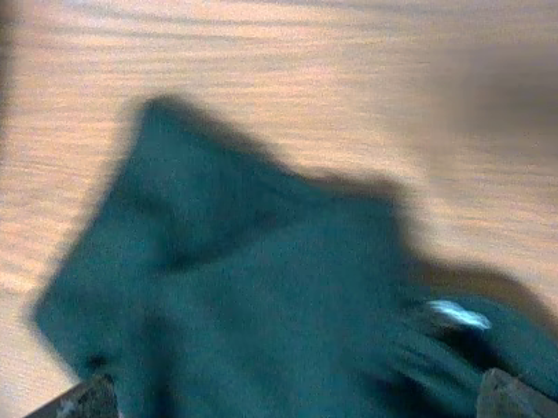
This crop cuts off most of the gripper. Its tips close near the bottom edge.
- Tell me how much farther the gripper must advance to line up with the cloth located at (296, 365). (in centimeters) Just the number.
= 13.0
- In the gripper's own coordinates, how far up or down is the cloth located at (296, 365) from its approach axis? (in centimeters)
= 9.5 down
